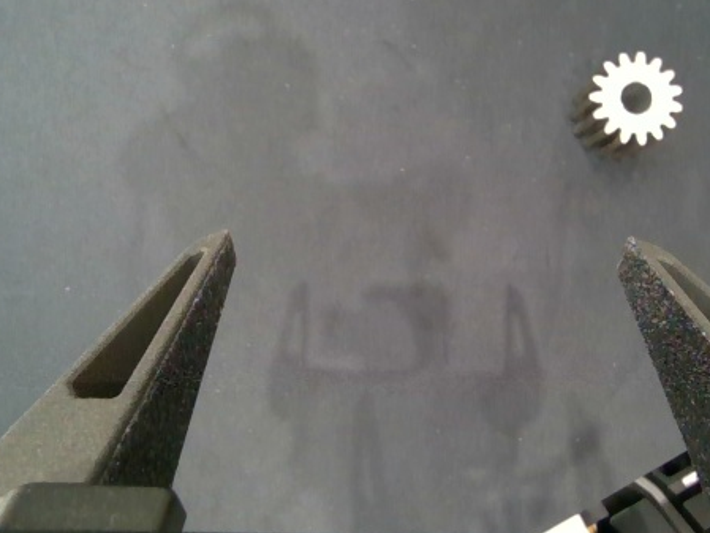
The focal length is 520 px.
Query: What's the depth of the point at (11,135) in this frame?
Result: About 0.26 metres from the camera.
Query: How far is the point at (139,146) away from the point at (351,288)?
Result: Best guess: 0.12 metres.
Query: Can you estimate how far the point at (11,135) is from the point at (633,111)?
Result: roughly 0.30 metres
Query: For this image, is the point at (100,32) less than 0.4 metres away from the camera?
Result: yes
Query: distance the point at (100,32) and the point at (454,415)
Result: It comes to 0.25 metres.
Query: Find the distance between the point at (454,415) and the camera.
Result: The point at (454,415) sits about 0.25 metres away.
Query: In this picture, how far from the camera is the point at (162,347)?
Result: I'd say 0.09 metres.
Query: camera to the point at (139,146) distance pls
Result: Somewhere near 0.25 metres.
